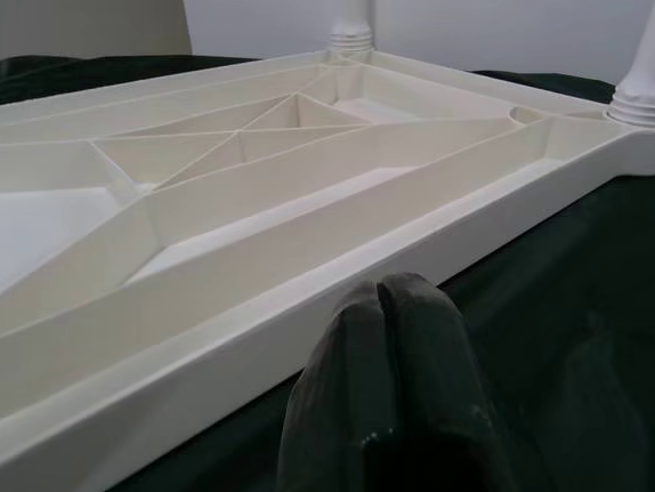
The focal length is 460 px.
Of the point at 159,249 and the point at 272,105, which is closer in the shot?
the point at 159,249

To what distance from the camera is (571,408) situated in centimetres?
15.8

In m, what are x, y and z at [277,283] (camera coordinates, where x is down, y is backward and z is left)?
(0.015, -0.180, 0.019)

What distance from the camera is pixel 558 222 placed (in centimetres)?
25.0

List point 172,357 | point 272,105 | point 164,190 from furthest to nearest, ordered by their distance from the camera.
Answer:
1. point 272,105
2. point 164,190
3. point 172,357

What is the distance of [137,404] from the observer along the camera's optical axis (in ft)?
0.423

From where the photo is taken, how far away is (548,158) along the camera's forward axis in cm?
28.1

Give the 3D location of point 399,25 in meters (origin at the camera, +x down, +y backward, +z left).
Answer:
(-0.227, -0.472, -0.075)

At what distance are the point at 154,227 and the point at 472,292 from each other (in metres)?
0.148

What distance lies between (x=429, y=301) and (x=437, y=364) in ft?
0.045

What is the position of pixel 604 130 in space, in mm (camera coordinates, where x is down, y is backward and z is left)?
(-72, -281, -173)

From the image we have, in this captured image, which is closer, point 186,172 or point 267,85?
point 186,172

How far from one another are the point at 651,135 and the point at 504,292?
0.172 meters

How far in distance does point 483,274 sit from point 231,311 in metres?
0.116

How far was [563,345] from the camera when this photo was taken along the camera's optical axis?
0.182 meters

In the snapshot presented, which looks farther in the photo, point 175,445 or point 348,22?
point 348,22

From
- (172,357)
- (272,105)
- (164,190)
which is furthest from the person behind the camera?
(272,105)

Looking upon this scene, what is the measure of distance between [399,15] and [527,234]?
32.7cm

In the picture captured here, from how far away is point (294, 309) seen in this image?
5.98 inches

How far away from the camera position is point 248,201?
0.800 feet

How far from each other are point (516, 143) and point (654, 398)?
0.485 ft

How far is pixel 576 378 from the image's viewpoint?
0.169 metres

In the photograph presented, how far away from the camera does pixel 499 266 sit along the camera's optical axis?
0.707 feet
